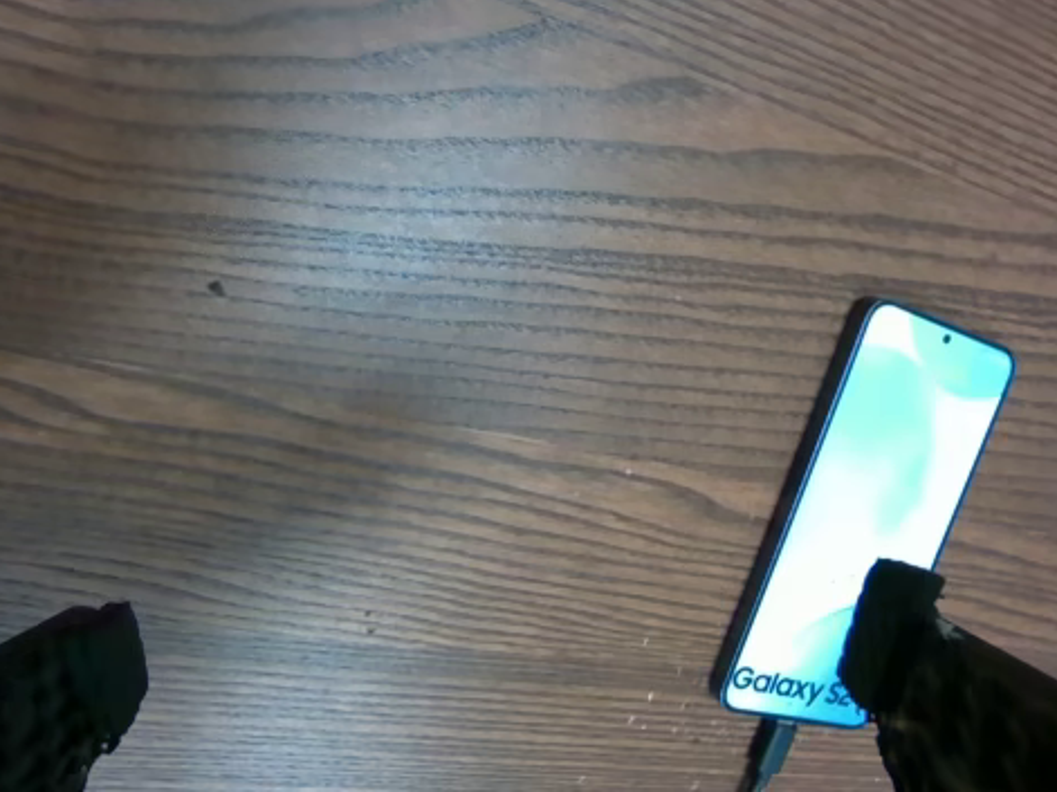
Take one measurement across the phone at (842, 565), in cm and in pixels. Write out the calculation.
Real span ≈ 15.5 cm
Endpoints: (782, 717), (941, 321)
Apparent span = √((941 - 782)² + (717 - 321)²) = 427 px
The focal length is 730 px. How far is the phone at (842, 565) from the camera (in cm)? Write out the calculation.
Distance from the camera = focal length × real span / apparent span = 730 × 15.5 / 427 = 26.5 cm
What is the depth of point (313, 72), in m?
0.187
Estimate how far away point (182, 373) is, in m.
0.193
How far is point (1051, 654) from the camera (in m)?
0.324
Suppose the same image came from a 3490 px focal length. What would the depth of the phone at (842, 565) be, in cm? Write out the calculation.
Distance from the camera = focal length × real span / apparent span = 3490 × 15.5 / 427 = 126.7 cm
